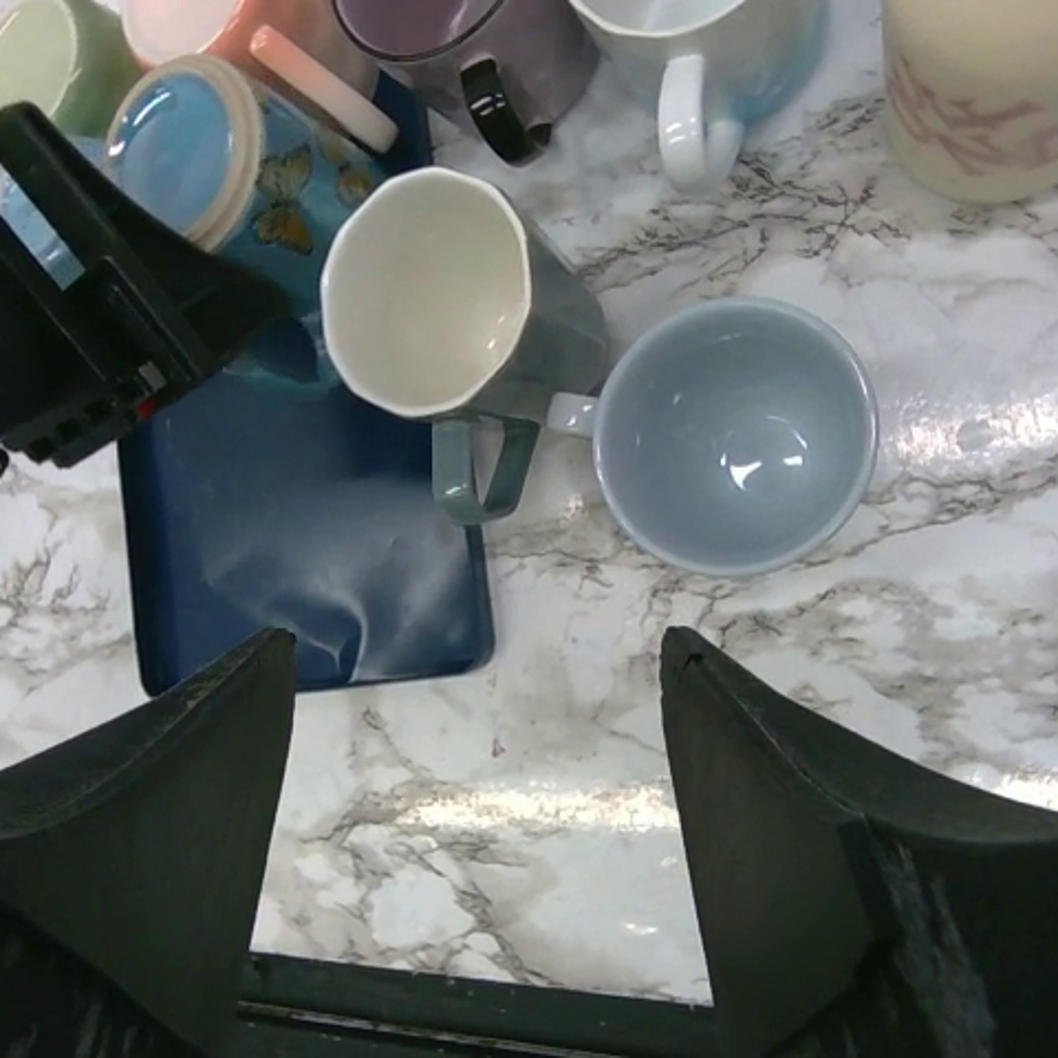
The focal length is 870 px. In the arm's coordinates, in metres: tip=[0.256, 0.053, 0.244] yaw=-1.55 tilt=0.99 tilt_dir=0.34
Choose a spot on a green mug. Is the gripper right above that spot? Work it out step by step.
Green mug: pixel (56, 56)
Going straight down, the gripper lands at: (734, 605)
Gap right in the image: about -0.288 m
Gap up in the image: about 0.258 m
Image right, in the arm's axes = (cos(yaw), sin(yaw)) = (cos(-1.55), sin(-1.55)) = (0.021, -1.000)
Image up, in the arm's axes = (-sin(yaw), cos(yaw)) = (1.000, 0.021)
Move = gap right * image right + gap up * image up = -0.288 * (0.021, -1.000) + 0.258 * (1.000, 0.021) = (0.252, 0.293) m
Target = tip + move = (0.256, 0.053) + (0.252, 0.293) = (0.508, 0.346) m
Length of the move = sqrt(0.252^2 + 0.293^2) = 0.386 m
Lined up (within 0.02 m)? 0.386 >= 0.02, so no
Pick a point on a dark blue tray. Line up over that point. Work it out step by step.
Dark blue tray: pixel (281, 512)
Going straight down, the gripper lands at: (734, 605)
Gap right in the image: about -0.231 m
Gap up in the image: about 0.048 m
Image right, in the arm's axes = (cos(yaw), sin(yaw)) = (cos(-1.55), sin(-1.55)) = (0.021, -1.000)
Image up, in the arm's axes = (-sin(yaw), cos(yaw)) = (1.000, 0.021)
Move = gap right * image right + gap up * image up = -0.231 * (0.021, -1.000) + 0.048 * (1.000, 0.021) = (0.043, 0.232) m
Target = tip + move = (0.256, 0.053) + (0.043, 0.232) = (0.299, 0.285) m
Length of the move = sqrt(0.043^2 + 0.232^2) = 0.236 m
Already lined up (within 0.02 m)? 0.236 >= 0.02, so no
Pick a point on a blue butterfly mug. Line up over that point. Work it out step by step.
Blue butterfly mug: pixel (232, 166)
Going straight down, the gripper lands at: (734, 605)
Gap right in the image: about -0.160 m
Gap up in the image: about 0.168 m
Image right, in the arm's axes = (cos(yaw), sin(yaw)) = (cos(-1.55), sin(-1.55)) = (0.021, -1.000)
Image up, in the arm's axes = (-sin(yaw), cos(yaw)) = (1.000, 0.021)
Move = gap right * image right + gap up * image up = -0.160 * (0.021, -1.000) + 0.168 * (1.000, 0.021) = (0.165, 0.164) m
Target = tip + move = (0.256, 0.053) + (0.165, 0.164) = (0.421, 0.217) m
Length of the move = sqrt(0.165^2 + 0.164^2) = 0.233 m
Already lined up (within 0.02 m)? 0.233 >= 0.02, so no
